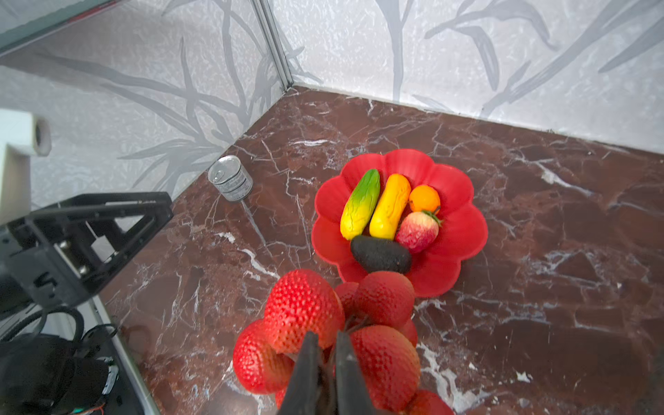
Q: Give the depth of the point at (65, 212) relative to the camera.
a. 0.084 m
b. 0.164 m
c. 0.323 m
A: b
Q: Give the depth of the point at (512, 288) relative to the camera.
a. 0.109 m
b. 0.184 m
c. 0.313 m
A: c
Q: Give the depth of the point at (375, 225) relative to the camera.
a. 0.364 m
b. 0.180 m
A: a
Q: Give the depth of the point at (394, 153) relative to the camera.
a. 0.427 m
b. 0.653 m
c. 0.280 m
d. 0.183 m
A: a
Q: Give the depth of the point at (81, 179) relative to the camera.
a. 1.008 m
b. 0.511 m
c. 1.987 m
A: b
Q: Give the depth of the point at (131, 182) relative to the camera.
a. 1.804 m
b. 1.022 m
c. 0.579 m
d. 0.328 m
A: c
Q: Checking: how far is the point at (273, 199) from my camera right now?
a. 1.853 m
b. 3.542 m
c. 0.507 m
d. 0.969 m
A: c
